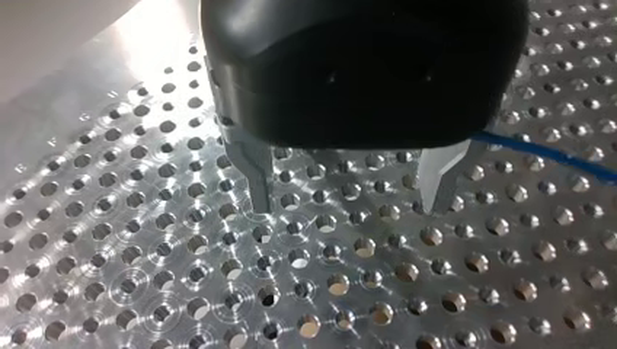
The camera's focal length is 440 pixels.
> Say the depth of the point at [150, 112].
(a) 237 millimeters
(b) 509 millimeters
(a)
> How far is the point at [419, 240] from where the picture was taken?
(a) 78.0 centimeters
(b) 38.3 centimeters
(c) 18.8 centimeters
(c)
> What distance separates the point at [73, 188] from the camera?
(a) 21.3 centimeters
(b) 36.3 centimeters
(a)
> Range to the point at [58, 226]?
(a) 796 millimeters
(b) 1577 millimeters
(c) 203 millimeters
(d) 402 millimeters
(c)
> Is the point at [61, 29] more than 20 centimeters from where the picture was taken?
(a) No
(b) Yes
(b)
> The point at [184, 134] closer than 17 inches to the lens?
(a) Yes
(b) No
(a)
